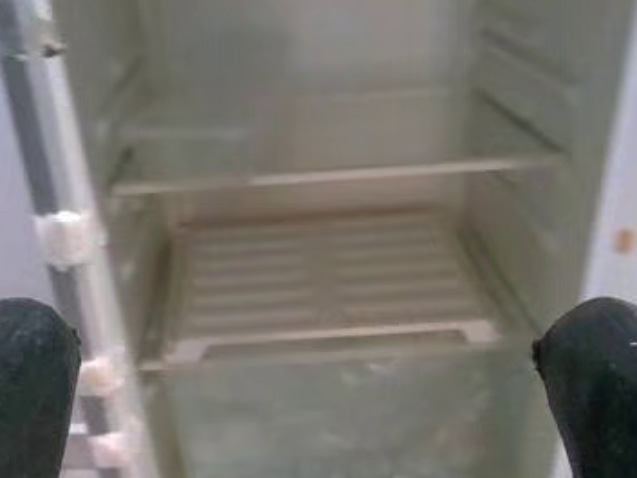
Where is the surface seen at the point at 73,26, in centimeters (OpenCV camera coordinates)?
(-16.6, -14.3, 49.5)

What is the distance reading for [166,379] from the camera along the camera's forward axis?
0.665 meters

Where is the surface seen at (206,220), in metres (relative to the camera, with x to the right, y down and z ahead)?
(-0.135, -0.021, 0.876)

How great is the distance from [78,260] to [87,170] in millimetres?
64

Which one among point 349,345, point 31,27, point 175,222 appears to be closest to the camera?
point 31,27

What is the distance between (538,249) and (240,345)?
28.6cm

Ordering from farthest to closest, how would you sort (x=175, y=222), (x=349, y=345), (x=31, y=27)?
(x=175, y=222) → (x=349, y=345) → (x=31, y=27)

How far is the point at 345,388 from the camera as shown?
2.274 ft

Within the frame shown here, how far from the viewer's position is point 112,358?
1.830ft

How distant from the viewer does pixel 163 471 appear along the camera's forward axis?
2.304ft

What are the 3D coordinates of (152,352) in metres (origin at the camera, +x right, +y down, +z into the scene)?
(-0.149, 0.102, 0.641)

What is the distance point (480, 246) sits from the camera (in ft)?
2.700

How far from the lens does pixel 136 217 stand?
65.3 centimetres

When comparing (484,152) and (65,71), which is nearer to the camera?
(65,71)

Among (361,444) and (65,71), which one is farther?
(361,444)

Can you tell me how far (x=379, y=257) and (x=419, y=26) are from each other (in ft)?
0.821

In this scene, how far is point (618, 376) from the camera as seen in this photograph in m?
0.084

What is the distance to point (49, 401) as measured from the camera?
0.286ft

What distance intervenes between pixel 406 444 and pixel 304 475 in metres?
0.109

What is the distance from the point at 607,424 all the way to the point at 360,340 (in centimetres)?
59.4

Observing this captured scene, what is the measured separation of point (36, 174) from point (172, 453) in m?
0.346

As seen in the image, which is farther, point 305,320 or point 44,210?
point 305,320

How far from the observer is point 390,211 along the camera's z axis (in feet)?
2.950
